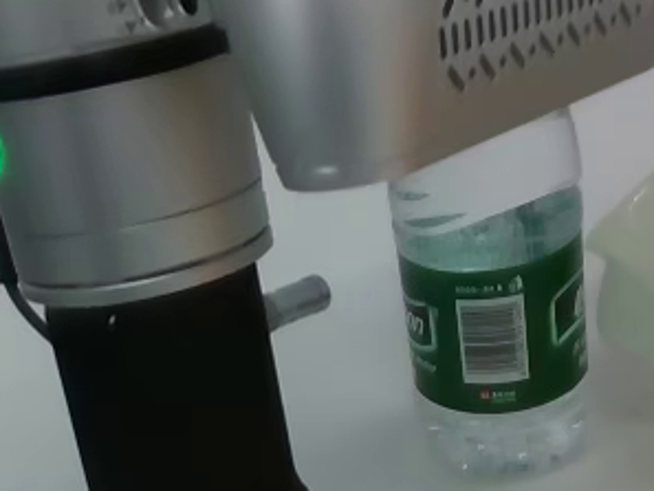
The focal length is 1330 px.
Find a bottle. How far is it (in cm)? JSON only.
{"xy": [487, 223], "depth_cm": 40.8}
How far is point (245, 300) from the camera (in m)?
0.278
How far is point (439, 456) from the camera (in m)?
0.481
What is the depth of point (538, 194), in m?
0.407
